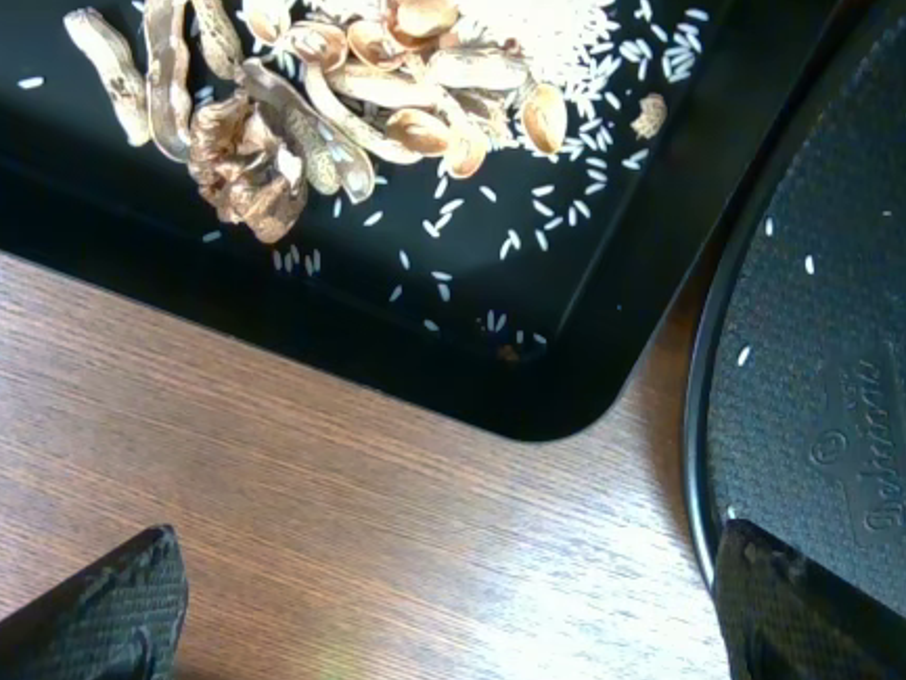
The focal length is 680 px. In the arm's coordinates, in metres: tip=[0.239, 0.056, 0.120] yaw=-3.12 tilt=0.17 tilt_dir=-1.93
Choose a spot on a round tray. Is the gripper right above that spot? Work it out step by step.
Round tray: pixel (873, 402)
Going straight down, the gripper lands at: (427, 306)
Gap right in the image ≈ 0.161 m
Gap up in the image ≈ -0.037 m
Image right, in the arm's axes = (cos(yaw), sin(yaw)) = (cos(-3.12), sin(-3.12)) = (-1.000, -0.022)
Image up, in the arm's axes = (-sin(yaw), cos(yaw)) = (0.022, -1.000)
Move = gap right × image right + gap up × image up = 0.161 × (-1.000, -0.022) + (-0.037) × (0.022, -1.000) = (-0.162, 0.033) m
New position = tip + move = (0.239, 0.056) + (-0.162, 0.033) = (0.077, 0.089) m
Distance to move = √((-0.162)² + 0.033²) = 0.165 m
Lined up (within 0.02 m)? 0.165 ≥ 0.02, so no
